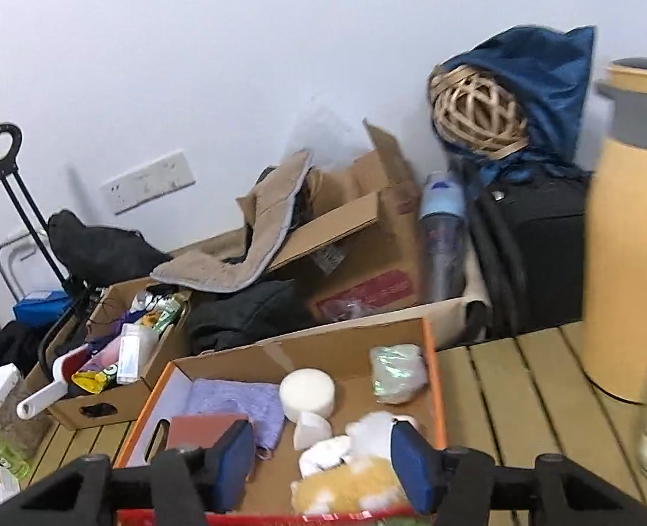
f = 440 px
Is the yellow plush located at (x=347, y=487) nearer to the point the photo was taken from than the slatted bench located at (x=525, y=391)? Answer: yes
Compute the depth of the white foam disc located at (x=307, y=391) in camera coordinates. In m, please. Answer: about 0.447 m
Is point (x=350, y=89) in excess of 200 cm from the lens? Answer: no
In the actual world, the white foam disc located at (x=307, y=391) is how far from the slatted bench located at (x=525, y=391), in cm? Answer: about 23.0 cm
